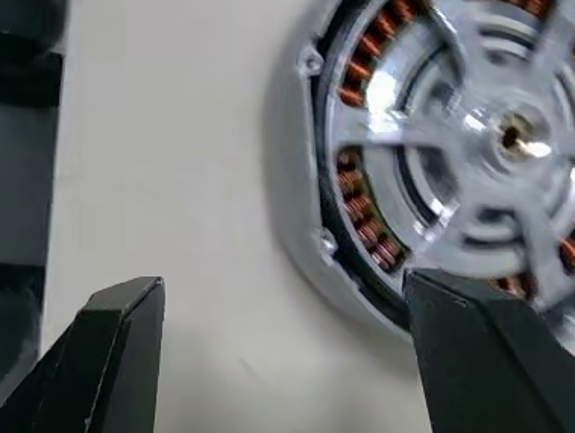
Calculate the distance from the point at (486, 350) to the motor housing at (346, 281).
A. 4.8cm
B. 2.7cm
A. 4.8cm
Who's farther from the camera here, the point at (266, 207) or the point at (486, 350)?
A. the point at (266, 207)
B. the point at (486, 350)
A. the point at (266, 207)
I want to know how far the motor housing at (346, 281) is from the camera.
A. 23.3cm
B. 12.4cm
B. 12.4cm
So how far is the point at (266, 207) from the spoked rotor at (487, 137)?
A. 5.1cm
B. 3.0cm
A. 5.1cm
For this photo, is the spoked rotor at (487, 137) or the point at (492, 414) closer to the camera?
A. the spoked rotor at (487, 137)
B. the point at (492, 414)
B. the point at (492, 414)
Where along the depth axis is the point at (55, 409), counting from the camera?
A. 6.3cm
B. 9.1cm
A. 6.3cm
